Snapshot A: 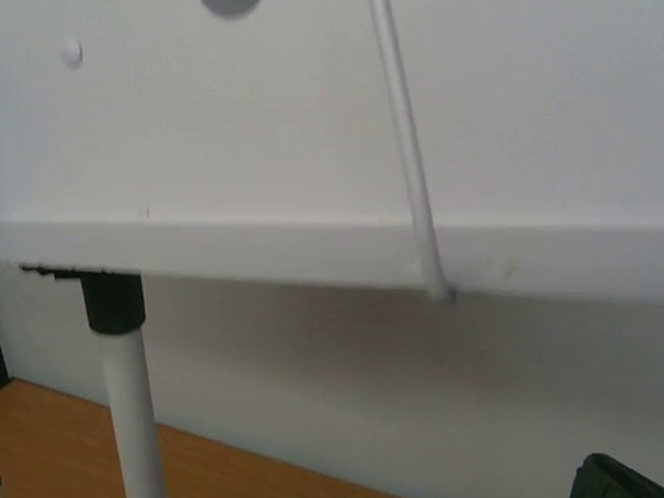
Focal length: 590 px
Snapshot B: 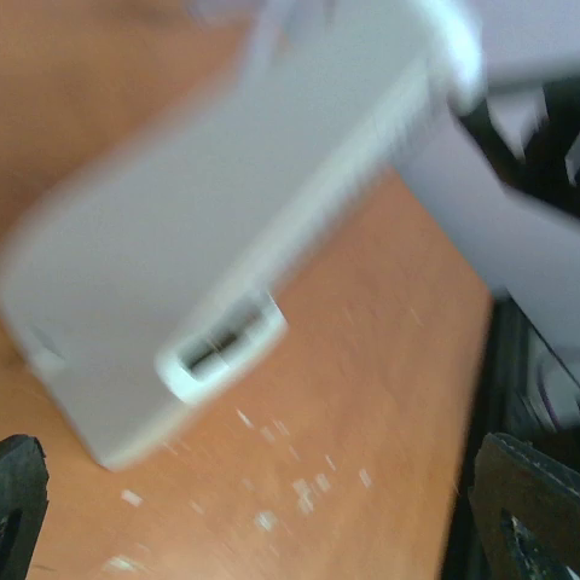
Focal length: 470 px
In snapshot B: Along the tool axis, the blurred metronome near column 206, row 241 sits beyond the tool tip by 7 centimetres.
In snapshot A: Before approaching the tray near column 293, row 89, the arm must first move 0 centimetres right and 5 centimetres up.
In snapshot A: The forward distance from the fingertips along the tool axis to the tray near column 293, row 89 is 7 centimetres.
